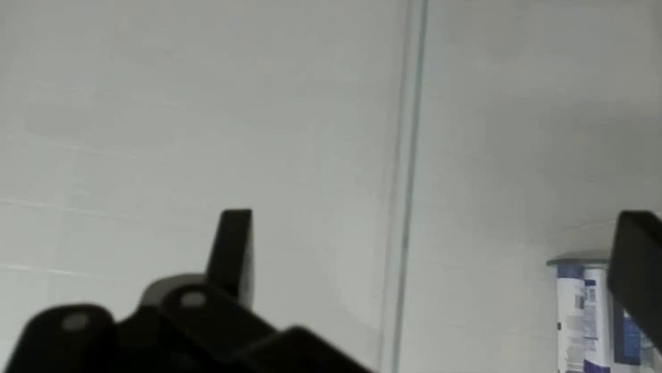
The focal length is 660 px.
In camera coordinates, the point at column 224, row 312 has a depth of 11 cm.
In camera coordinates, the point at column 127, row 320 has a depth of 12 cm.
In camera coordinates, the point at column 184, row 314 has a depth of 11 cm.
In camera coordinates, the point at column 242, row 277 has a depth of 13 cm.
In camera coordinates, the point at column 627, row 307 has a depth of 16 cm.
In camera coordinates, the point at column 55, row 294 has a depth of 116 cm.
